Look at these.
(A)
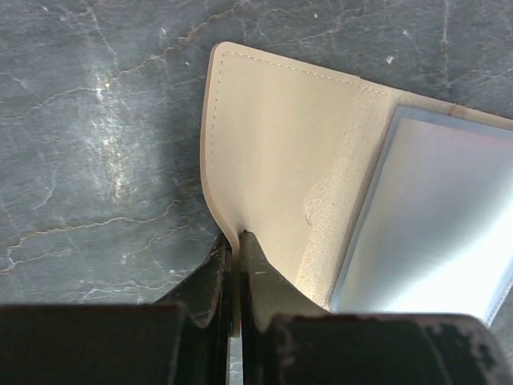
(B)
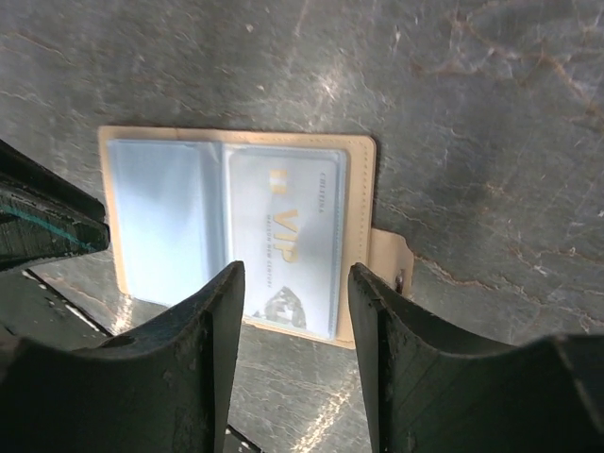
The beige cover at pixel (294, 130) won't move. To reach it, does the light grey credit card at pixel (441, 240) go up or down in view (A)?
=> up
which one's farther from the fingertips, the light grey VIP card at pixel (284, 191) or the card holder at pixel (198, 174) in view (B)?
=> the card holder
